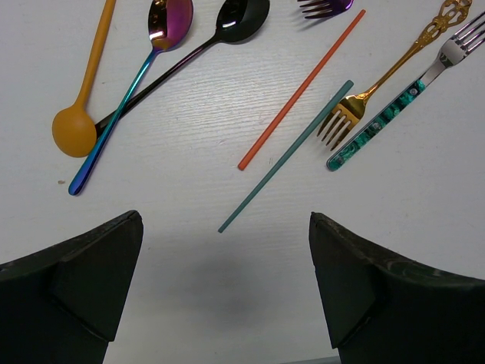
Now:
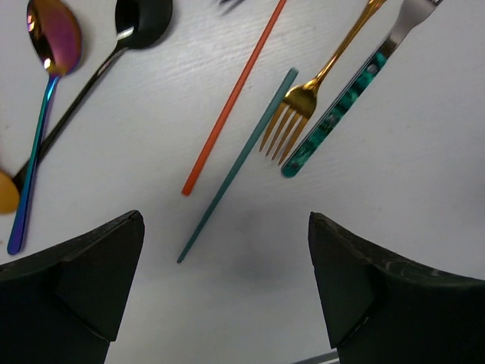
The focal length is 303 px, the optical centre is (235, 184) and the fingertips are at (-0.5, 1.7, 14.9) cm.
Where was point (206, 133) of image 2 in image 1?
[270, 118]
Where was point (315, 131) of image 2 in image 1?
[361, 133]
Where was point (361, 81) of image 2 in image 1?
[403, 99]
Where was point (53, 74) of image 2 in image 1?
[156, 47]
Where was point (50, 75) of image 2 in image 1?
[153, 47]
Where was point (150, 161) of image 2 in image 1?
[216, 134]
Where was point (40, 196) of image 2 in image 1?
[112, 146]
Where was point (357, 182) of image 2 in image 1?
[390, 186]
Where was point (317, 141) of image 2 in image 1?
[361, 142]
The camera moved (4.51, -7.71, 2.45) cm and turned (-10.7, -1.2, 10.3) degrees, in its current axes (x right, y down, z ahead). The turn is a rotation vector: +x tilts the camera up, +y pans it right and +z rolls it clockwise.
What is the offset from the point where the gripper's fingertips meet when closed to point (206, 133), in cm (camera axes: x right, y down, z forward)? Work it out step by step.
Same point in image 1: (270, 118)
Lens distortion: small
Without the rotation = (270, 118) rotated by (10.7, 1.2, -10.3) degrees = (260, 49)
Disparity in y = 49 - 133 = -84 px
Pixels from centre = 49 - 184 = -135 px
Depth = (focal length × move down - pixels from centre × move ahead) / disparity = (303 × (-7.71) - (-135) × 2.45) / (-84) = (-2336.13 - (-330.75)) / (-84) = -2005.38 / (-84) = 23.9 cm
Right of the camera = (x - centre x) × depth / focal length = (206 - 235) × 23.9 / 303 = -2.3 cm
Down from the camera = (y - centre y) × depth / focal length = (133 - 184) × 23.9 / 303 = -4.0 cm
From the fingertips = (right, down, depth) - fingertips = (-2.3, -4.0, 23.9) - (-0.5, 1.7, 14.9) = (-1.8, -5.7, 9.0) cm
Between the fingers? no
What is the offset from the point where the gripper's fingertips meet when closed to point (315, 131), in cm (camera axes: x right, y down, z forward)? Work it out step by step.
Same point in image 1: (361, 133)
Lens distortion: small
Without the rotation = (361, 133) rotated by (10.7, 1.2, -10.3) degrees = (359, 47)
Disparity in y = 47 - 131 = -84 px
Pixels from centre = 47 - 184 = -137 px
Depth = (focal length × move down - pixels from centre × move ahead) / disparity = (303 × (-7.71) - (-137) × 2.45) / (-84) = (-2336.13 - (-335.65)) / (-84) = -2000.48 / (-84) = 23.8 cm
Right of the camera = (x - centre x) × depth / focal length = (315 - 235) × 23.8 / 303 = 6.3 cm
Down from the camera = (y - centre y) × depth / focal length = (131 - 184) × 23.8 / 303 = -4.2 cm
From the fingertips = (right, down, depth) - fingertips = (6.3, -4.2, 23.8) - (-0.5, 1.7, 14.9) = (6.8, -5.9, 8.9) cm
Between the fingers? no
